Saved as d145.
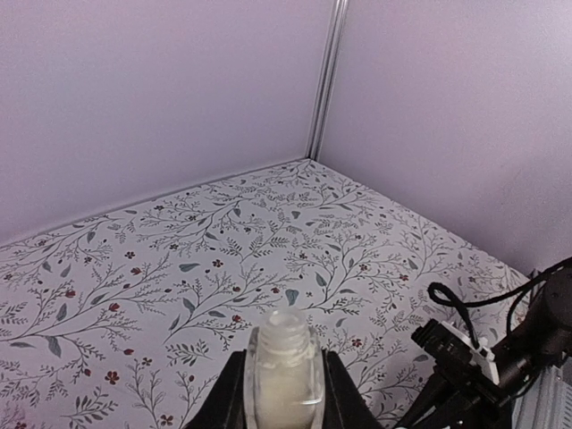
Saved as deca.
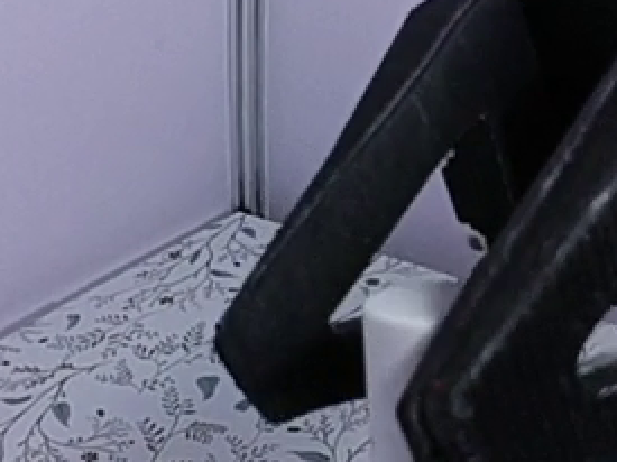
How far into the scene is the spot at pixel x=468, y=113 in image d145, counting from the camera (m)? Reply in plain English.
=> 0.602m or so.
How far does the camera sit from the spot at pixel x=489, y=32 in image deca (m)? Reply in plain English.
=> The depth is 0.120m.
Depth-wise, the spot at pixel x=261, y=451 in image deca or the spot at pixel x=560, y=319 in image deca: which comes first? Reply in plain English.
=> The spot at pixel x=560, y=319 in image deca.
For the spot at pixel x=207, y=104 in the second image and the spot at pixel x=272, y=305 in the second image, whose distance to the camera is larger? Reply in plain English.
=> That's the spot at pixel x=207, y=104 in the second image.
